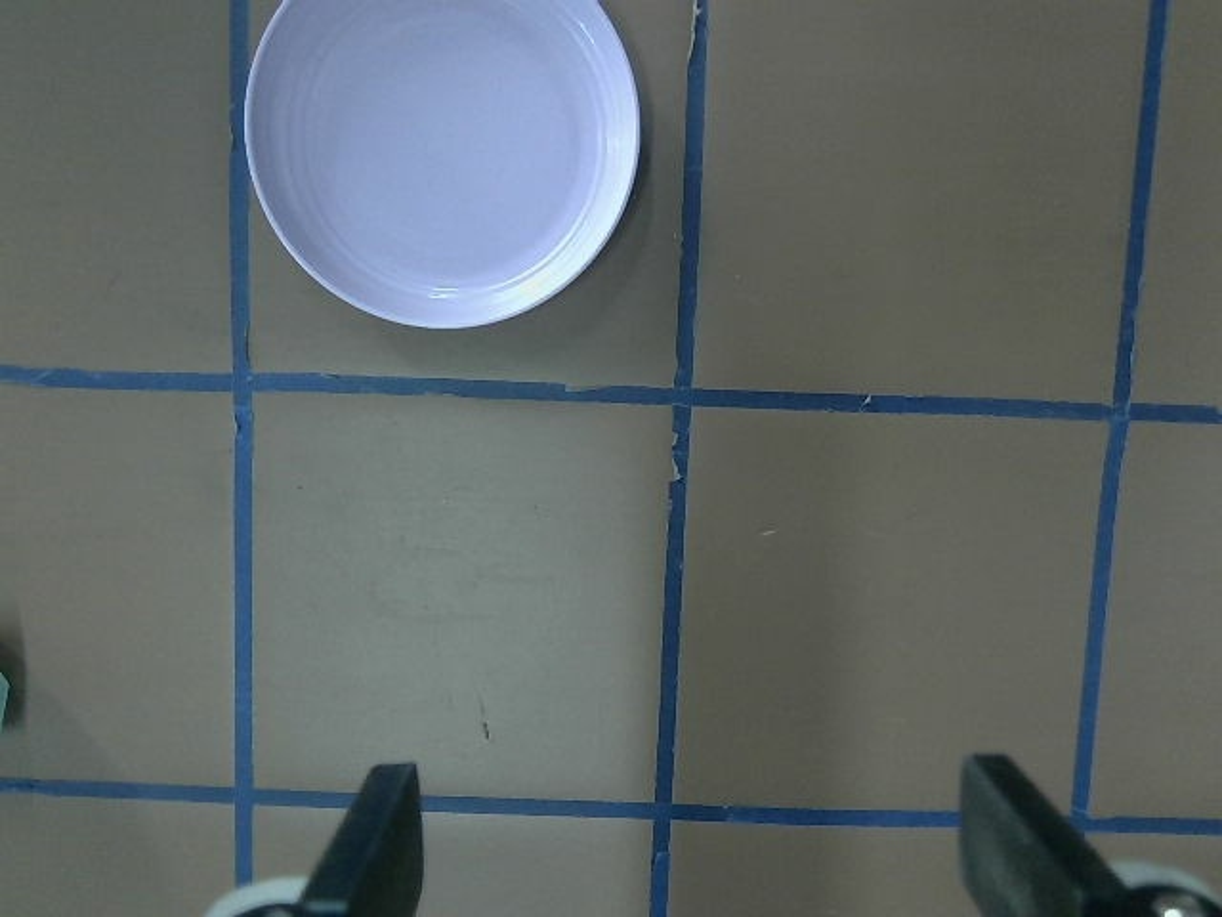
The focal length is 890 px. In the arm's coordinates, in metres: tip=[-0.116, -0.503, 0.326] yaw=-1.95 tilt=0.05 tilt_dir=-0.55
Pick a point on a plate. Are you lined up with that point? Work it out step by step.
Plate: pixel (443, 148)
Going straight down, the gripper lands at: (638, 528)
Offset right in the image: about -0.100 m
Offset up in the image: about 0.209 m
Image right, in the arm's axes = (cos(yaw), sin(yaw)) = (cos(-1.95), sin(-1.95)) = (-0.370, -0.929)
Image up, in the arm's axes = (-sin(yaw), cos(yaw)) = (0.929, -0.370)
Move = offset right * image right + offset up * image up = -0.100 * (-0.370, -0.929) + 0.209 * (0.929, -0.370) = (0.231, 0.016) m
New position = tip + move = (-0.116, -0.503) + (0.231, 0.016) = (0.115, -0.487) m
Distance to move = sqrt(0.231^2 + 0.016^2) = 0.232 m
Lined up (within 0.02 m)? 0.232 >= 0.02, so no
